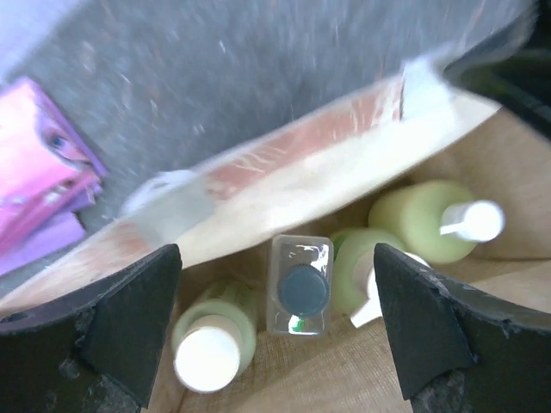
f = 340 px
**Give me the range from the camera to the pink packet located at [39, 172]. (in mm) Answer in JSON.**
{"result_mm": 351}

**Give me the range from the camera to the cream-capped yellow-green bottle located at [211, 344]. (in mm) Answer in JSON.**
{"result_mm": 242}

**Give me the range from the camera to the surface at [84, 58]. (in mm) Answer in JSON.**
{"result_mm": 403}

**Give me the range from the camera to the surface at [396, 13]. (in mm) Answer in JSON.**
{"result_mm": 434}

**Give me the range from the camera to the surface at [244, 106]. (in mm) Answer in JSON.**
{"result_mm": 413}

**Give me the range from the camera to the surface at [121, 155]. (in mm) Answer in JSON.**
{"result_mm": 400}

